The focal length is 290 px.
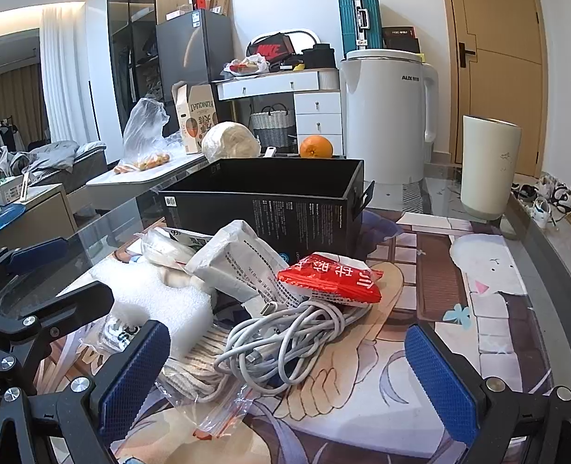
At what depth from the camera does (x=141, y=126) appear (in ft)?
3.617

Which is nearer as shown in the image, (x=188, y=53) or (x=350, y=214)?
(x=350, y=214)

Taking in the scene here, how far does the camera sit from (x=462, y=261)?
23.3 centimetres

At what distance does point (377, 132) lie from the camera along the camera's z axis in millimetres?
417

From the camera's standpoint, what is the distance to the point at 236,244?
176mm

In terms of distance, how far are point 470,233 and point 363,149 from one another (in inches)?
9.18

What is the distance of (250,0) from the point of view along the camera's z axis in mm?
1955

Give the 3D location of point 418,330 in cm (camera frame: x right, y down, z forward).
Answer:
(5.0, 3.7, 9.6)

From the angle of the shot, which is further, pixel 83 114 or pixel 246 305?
pixel 83 114

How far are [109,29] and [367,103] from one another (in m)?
3.314

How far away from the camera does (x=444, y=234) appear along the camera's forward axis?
0.280m

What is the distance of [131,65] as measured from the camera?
7.347 ft

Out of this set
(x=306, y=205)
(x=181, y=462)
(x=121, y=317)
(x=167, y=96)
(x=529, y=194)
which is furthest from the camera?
(x=167, y=96)

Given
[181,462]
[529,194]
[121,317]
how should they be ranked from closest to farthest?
1. [181,462]
2. [121,317]
3. [529,194]

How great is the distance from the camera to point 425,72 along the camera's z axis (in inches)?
16.05

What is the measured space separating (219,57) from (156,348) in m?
2.554

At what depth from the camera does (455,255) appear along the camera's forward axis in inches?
9.56

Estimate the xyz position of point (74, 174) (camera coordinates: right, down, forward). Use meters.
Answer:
(-1.361, -0.385, 1.451)

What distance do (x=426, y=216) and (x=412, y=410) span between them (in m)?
0.251

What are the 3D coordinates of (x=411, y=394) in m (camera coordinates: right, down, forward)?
(0.071, 0.090, 0.130)

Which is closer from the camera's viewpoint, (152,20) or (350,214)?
(350,214)

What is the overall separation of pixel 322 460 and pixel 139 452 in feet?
0.319

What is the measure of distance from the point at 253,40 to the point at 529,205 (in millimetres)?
2477
